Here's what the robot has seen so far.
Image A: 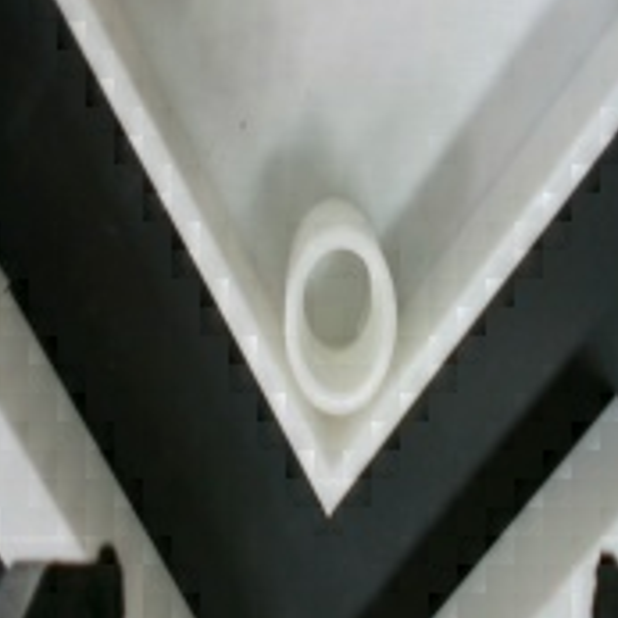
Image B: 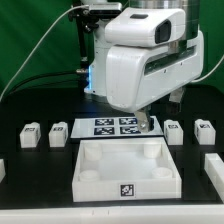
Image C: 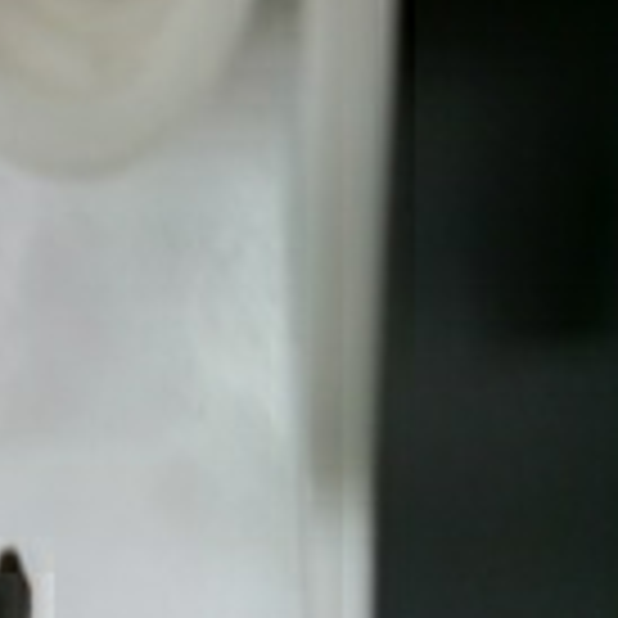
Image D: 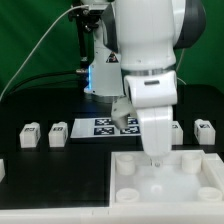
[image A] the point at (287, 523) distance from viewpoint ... 8.0 in
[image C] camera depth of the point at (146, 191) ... 3.6 in
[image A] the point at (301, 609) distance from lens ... 8.2 in
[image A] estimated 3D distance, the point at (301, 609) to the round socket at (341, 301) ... 2.8 in
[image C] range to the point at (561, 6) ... 3.5 in
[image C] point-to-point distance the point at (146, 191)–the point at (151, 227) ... 0.1 in
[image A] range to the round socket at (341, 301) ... 7.1 in
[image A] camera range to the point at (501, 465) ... 7.9 in
